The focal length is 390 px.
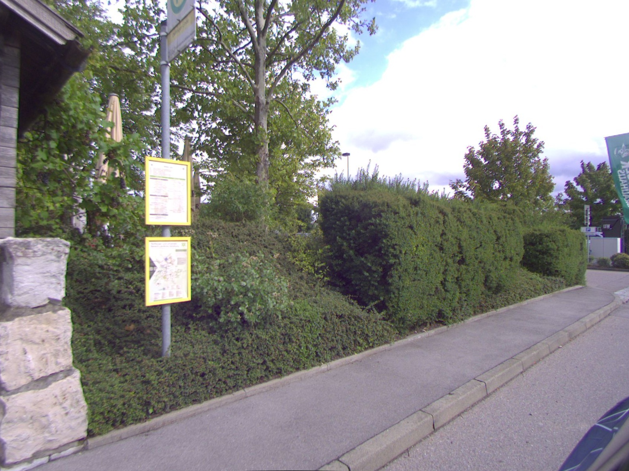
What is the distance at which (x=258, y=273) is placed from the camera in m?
3.59

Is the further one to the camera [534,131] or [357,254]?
[534,131]

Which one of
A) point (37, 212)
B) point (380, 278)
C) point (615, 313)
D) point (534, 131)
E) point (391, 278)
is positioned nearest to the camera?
point (37, 212)

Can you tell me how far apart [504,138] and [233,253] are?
20.9 metres

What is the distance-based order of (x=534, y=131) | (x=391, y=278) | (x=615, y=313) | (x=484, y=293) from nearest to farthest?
1. (x=391, y=278)
2. (x=484, y=293)
3. (x=615, y=313)
4. (x=534, y=131)

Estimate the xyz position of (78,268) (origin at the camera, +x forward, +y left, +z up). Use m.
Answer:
(3.46, 2.15, -0.29)

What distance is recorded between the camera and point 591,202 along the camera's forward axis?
101 ft

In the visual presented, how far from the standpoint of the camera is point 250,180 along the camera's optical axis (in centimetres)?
544

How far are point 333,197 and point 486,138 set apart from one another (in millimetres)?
19280

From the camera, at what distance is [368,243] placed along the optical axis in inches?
191

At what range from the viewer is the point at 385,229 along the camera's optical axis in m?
4.56

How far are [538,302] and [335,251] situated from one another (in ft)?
17.7

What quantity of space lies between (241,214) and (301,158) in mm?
10844

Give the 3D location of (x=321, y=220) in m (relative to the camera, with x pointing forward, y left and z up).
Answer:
(5.14, -0.09, 0.19)

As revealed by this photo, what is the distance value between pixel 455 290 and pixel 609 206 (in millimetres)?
29661

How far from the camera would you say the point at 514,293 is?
7605 millimetres

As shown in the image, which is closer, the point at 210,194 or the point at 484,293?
the point at 210,194

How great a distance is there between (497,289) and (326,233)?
3816mm

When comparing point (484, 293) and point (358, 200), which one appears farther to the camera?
point (484, 293)

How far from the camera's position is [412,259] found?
4.79 meters

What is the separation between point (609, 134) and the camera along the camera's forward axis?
2077 centimetres

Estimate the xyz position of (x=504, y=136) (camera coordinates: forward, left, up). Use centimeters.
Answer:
(2139, -1013, 514)

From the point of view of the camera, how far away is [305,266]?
4.85 m
